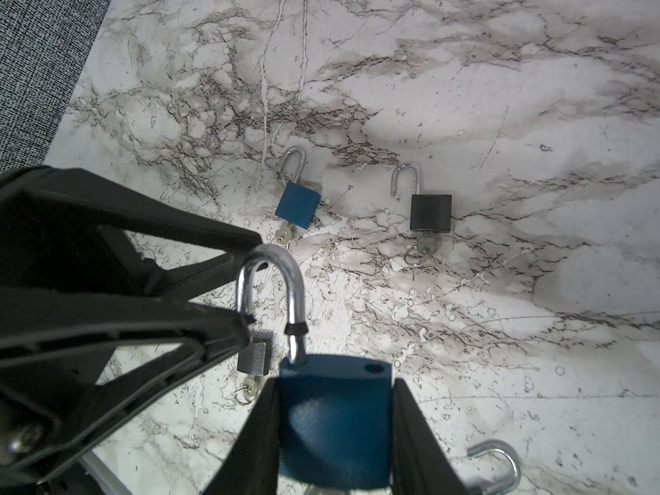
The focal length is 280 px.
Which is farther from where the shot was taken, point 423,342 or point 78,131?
point 78,131

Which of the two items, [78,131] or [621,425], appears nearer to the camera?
[621,425]

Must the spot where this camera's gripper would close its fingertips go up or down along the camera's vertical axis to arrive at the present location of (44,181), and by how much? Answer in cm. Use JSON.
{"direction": "up", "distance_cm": 6.9}

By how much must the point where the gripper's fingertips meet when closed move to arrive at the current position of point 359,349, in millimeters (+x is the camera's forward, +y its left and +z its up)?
(143, -22, -34)

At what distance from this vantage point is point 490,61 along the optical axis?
0.757 feet

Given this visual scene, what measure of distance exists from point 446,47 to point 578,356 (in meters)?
0.26

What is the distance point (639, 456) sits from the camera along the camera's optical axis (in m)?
0.17

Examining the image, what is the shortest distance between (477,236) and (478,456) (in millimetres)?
150

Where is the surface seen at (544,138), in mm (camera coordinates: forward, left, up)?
(208, -170, 81)

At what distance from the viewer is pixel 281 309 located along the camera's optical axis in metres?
0.27

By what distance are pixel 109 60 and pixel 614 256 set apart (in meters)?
0.66

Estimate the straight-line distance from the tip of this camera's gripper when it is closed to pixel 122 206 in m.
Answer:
0.10

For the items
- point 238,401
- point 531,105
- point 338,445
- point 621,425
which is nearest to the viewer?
point 338,445

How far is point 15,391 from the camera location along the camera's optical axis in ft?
0.28

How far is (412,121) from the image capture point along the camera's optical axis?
0.817ft

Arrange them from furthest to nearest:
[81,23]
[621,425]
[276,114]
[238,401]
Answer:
[81,23] > [276,114] > [238,401] > [621,425]

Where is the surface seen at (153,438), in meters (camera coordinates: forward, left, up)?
(0.303, 0.183, -0.185)

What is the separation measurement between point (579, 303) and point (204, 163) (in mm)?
379

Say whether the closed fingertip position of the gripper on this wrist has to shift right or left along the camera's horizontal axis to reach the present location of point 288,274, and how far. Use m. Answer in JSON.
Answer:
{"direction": "left", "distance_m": 0.017}

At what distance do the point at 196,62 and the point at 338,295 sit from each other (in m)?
0.34

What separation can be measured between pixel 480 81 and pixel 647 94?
0.11 m

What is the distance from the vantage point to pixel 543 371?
191 millimetres

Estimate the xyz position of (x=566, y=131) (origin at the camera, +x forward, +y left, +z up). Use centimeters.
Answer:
(20.3, -18.4, 8.4)

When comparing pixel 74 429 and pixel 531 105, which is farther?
pixel 531 105

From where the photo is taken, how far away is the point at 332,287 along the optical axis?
255 mm

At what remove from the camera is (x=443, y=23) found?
251 mm

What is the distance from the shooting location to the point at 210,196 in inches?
12.71
